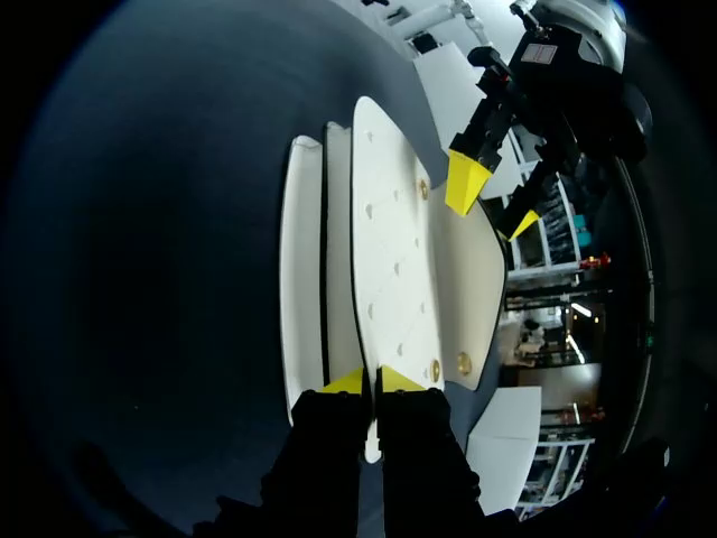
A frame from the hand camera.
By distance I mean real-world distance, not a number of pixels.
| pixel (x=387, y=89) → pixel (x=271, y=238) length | 32.2 cm |
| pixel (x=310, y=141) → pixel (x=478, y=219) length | 14.1 cm |
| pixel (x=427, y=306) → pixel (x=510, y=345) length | 375.7 cm |
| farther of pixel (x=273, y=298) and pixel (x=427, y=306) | pixel (x=427, y=306) |
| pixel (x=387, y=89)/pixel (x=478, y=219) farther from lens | pixel (x=387, y=89) |
